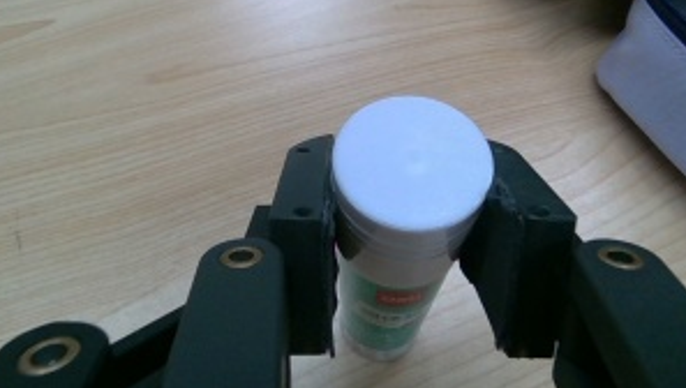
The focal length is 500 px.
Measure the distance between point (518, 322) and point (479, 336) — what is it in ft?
0.27

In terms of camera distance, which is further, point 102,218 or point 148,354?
point 102,218

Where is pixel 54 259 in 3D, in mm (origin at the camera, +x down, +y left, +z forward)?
(22, 99, 173)

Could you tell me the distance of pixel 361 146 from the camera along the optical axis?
0.297ft

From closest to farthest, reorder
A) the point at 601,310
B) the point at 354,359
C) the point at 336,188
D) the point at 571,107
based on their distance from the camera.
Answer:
1. the point at 601,310
2. the point at 336,188
3. the point at 354,359
4. the point at 571,107

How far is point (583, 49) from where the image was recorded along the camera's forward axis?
22.0cm

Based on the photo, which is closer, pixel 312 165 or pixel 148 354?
pixel 148 354

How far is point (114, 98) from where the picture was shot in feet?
0.68

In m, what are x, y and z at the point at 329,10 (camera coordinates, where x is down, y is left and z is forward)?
(-0.086, 0.006, 0.232)

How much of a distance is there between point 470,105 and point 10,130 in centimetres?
18.5

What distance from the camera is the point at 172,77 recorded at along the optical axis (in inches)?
8.36

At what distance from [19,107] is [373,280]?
183 mm

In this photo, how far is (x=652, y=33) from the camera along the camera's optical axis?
0.584 feet

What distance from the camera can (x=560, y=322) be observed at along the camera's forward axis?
0.08 metres

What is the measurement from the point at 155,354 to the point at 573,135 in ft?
0.59

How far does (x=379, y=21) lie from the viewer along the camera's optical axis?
229 millimetres

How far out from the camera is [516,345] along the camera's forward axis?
84mm

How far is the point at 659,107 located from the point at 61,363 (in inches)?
7.67

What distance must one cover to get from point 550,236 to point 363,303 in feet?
0.15

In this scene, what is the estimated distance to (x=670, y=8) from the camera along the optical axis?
0.17 meters

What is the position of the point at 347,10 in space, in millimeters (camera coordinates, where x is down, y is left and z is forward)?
(-86, -2, 232)

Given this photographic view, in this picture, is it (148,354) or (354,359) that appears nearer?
(148,354)

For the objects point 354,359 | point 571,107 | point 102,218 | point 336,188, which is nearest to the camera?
point 336,188
